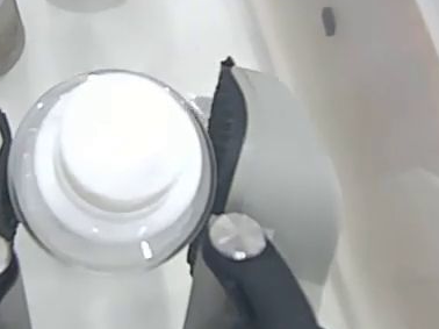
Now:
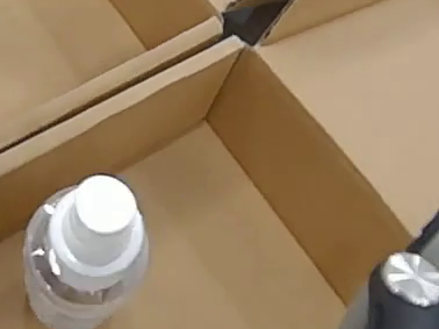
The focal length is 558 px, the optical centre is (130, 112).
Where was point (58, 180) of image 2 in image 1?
out of view
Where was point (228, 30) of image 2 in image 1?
out of view
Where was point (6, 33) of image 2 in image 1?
out of view
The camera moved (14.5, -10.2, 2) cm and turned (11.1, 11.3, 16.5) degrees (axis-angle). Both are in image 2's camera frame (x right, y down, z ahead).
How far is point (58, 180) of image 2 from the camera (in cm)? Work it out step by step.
Match in image 1: out of view, so can't triangulate
Depth: about 24.3 cm
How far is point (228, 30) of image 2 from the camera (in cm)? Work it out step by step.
Match in image 1: out of view, so can't triangulate
Depth: about 24.8 cm
